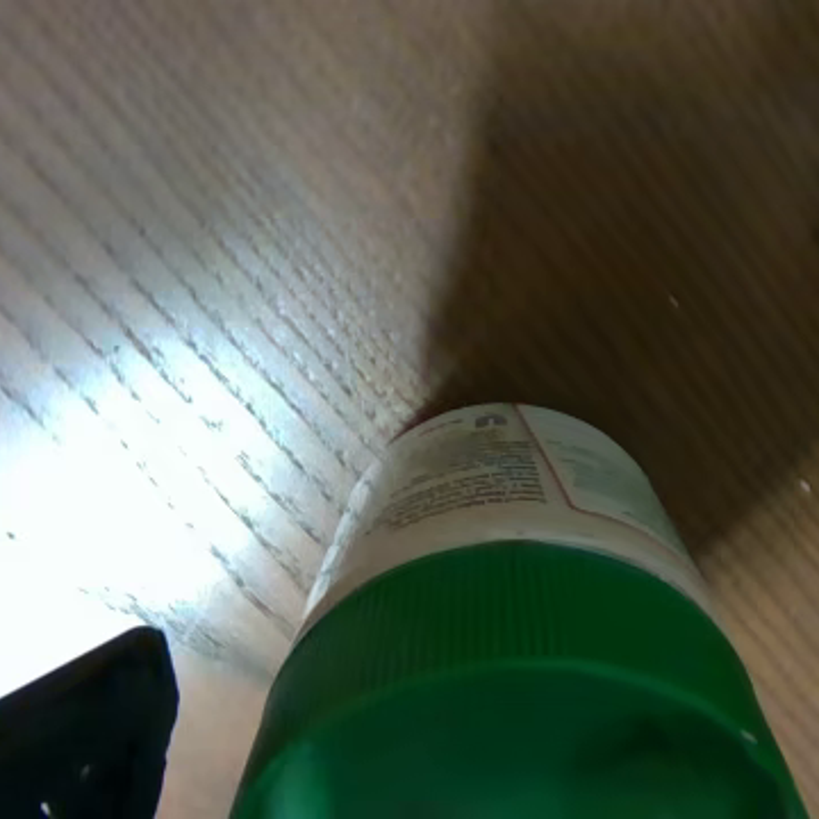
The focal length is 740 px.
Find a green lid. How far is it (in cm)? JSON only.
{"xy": [515, 683], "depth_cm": 7.1}
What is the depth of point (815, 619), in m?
0.167
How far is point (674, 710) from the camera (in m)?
0.073
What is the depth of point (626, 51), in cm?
12.9
